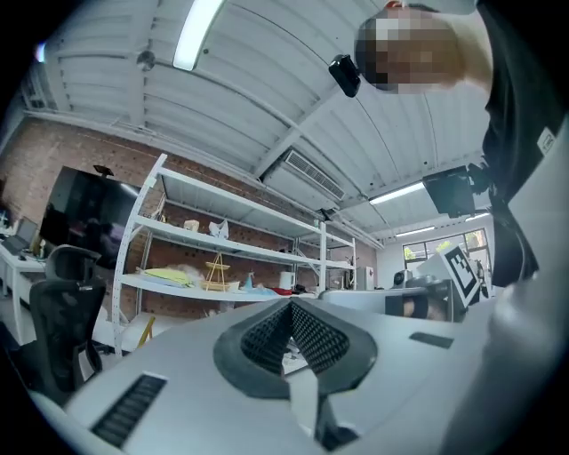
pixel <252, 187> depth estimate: 2.02 m
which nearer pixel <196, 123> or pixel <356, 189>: Pixel <196, 123>
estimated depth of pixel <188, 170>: 1.44 m
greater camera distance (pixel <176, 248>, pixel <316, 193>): Pixel <316, 193>
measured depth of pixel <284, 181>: 1.93 m
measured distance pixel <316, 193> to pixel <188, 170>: 1.91 m
